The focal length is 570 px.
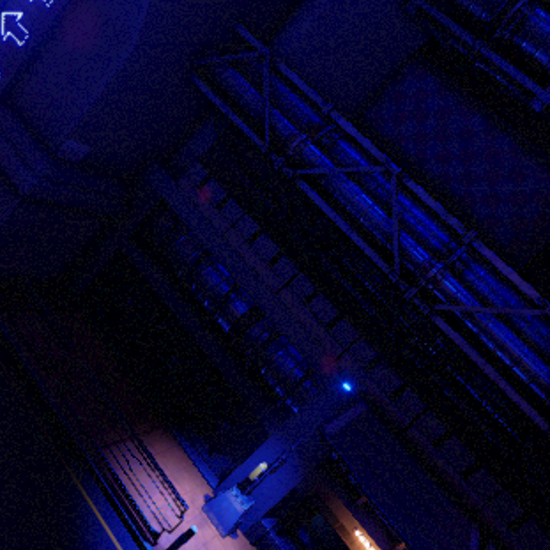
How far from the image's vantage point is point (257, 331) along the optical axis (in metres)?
17.3

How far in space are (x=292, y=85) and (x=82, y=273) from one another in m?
9.56

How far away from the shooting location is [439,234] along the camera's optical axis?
49.0 ft

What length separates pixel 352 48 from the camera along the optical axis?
727 inches

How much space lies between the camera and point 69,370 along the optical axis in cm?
1543

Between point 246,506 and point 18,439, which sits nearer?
point 18,439

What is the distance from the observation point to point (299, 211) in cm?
1660

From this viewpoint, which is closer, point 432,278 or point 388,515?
point 388,515

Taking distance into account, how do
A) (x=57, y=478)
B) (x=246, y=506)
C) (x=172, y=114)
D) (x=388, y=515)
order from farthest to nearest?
(x=172, y=114)
(x=246, y=506)
(x=57, y=478)
(x=388, y=515)

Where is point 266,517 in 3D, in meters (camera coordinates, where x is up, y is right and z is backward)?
(-7.16, -0.29, -16.82)

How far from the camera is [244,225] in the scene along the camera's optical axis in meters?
17.4

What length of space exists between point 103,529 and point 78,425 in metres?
2.92

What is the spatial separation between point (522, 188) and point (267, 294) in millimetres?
8545

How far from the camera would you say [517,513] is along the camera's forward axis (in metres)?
14.3

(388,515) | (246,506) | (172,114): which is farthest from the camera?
(172,114)

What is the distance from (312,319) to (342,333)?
95cm

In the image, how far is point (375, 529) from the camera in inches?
629

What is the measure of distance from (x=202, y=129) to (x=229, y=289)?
5588mm

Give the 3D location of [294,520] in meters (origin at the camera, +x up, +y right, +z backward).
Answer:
(-7.15, 0.54, -16.58)

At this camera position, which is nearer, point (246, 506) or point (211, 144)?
point (246, 506)

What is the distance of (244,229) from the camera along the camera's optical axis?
17.4 metres

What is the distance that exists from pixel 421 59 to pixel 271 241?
26.7 feet

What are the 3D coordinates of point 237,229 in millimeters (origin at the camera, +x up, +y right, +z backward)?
(1424, -1176, -17516)
